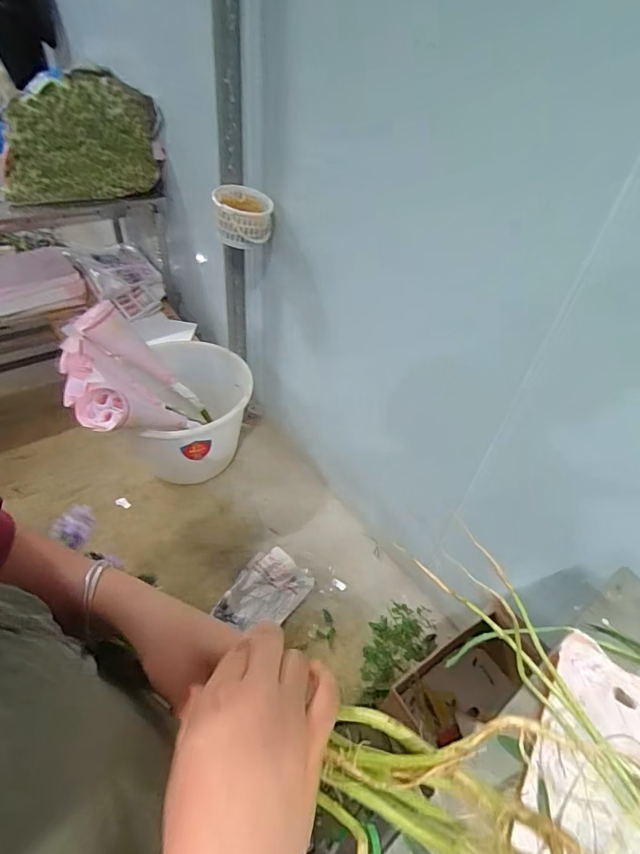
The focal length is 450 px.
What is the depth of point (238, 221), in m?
1.291
